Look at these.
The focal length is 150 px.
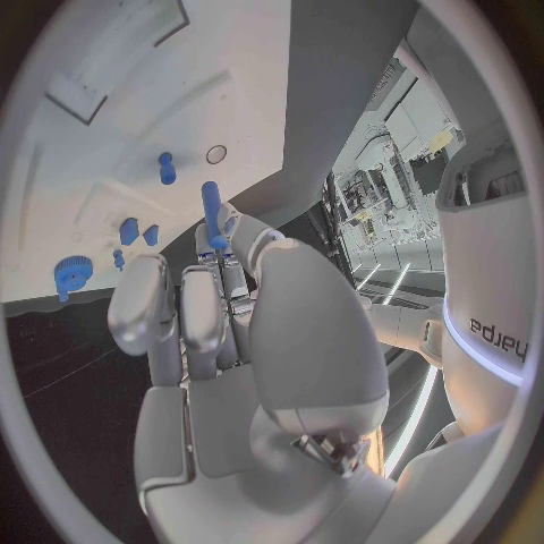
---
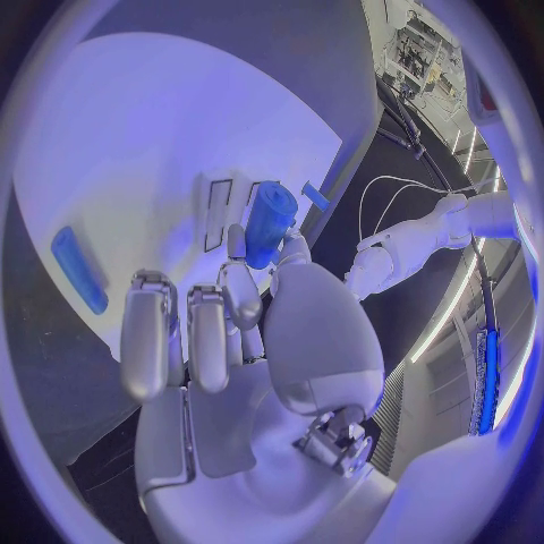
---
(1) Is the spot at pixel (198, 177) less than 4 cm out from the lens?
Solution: nope
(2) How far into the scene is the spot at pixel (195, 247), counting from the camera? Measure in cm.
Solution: about 13.2 cm
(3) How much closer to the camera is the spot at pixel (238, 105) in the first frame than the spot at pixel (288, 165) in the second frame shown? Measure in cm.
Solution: 6.2 cm
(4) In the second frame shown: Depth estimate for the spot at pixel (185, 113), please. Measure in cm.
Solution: about 5.9 cm
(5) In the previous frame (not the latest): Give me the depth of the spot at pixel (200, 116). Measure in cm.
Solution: about 9.1 cm
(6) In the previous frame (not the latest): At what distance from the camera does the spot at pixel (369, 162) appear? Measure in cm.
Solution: about 199.7 cm
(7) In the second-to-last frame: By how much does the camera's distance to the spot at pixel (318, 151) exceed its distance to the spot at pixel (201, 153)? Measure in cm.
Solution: about 11.2 cm
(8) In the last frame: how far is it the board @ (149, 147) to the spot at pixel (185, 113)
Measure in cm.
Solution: about 2.5 cm
